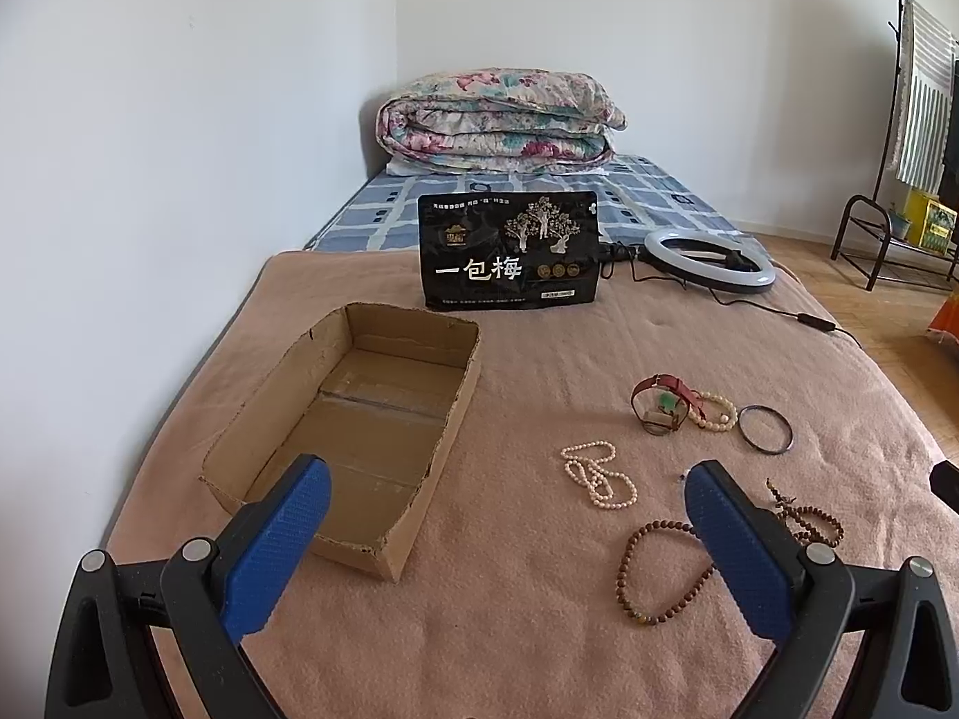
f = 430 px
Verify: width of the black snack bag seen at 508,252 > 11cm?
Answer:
Yes
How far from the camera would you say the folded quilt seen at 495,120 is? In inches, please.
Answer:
About 44.9in
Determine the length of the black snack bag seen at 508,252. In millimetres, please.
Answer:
About 245mm
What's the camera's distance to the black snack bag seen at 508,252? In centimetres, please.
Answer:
About 54.8cm
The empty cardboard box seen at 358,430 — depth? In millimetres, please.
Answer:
About 381mm
